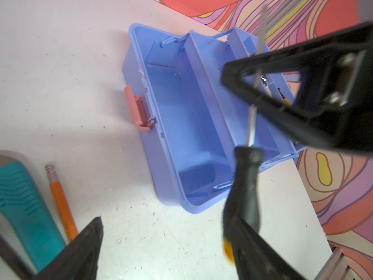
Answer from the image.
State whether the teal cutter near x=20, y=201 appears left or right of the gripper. left
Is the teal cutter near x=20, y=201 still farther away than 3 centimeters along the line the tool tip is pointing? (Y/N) Y
